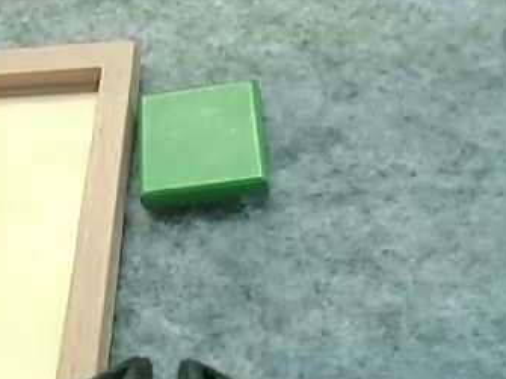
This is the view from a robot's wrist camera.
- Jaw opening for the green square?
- 0.034 m.
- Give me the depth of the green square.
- 0.188 m.
